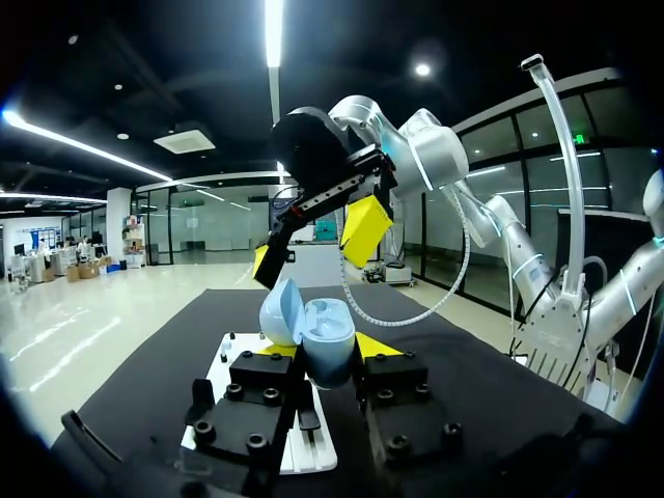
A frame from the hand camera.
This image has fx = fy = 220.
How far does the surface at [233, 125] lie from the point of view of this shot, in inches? around 111.8 inches
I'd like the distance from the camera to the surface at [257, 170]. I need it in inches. around 191.0 inches
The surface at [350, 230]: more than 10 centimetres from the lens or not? yes
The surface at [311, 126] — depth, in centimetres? around 17.2 centimetres
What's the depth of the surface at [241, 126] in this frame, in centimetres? around 292.5 centimetres
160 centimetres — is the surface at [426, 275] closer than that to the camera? no
